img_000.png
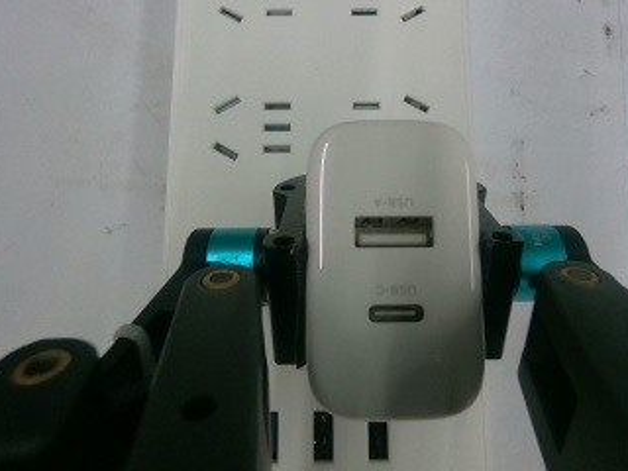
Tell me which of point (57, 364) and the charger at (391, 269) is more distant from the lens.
Of point (57, 364) and the charger at (391, 269), the one sitting further away is the charger at (391, 269).

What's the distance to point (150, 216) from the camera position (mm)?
Point (150, 216) appears at a camera distance of 150 mm.

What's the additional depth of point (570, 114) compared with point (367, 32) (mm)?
The additional distance from the camera to point (570, 114), beyond point (367, 32), is 24 mm.

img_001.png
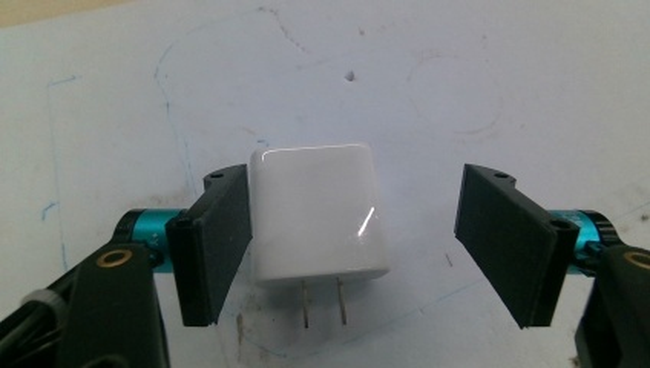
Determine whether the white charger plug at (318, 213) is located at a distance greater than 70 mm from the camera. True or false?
true

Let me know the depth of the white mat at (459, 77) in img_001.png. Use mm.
The camera sees the white mat at (459, 77) in img_001.png at a depth of 176 mm.

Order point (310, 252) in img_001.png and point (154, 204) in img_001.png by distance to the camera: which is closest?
Depth-wise, of point (310, 252) in img_001.png and point (154, 204) in img_001.png, the nearer is point (310, 252) in img_001.png.

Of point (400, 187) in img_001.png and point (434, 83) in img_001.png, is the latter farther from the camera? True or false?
true

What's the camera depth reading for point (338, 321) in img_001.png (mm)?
Point (338, 321) in img_001.png sits 127 mm from the camera.

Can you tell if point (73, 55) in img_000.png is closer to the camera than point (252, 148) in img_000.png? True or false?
false

